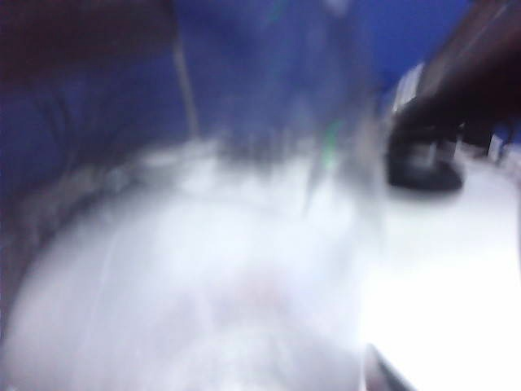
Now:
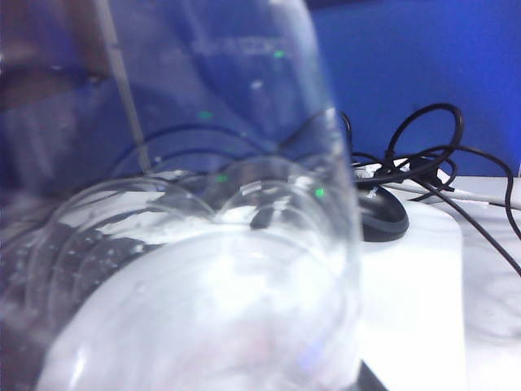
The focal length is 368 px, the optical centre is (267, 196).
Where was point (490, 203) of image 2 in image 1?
out of view
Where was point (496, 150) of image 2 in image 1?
out of view
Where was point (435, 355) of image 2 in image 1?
[497, 295]
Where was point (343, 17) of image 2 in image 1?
out of view
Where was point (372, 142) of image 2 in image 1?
hidden
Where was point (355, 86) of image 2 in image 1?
[416, 56]
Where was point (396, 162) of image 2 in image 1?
hidden
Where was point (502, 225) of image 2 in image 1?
out of view
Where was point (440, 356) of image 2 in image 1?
[502, 296]
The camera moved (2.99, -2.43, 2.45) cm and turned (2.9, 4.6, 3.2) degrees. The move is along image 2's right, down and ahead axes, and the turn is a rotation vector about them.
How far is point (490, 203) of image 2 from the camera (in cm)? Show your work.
Match in image 1: out of view, so can't triangulate
Estimated depth: about 35.5 cm
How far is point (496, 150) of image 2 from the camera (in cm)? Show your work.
Match in image 1: out of view, so can't triangulate
Estimated depth: about 42.2 cm
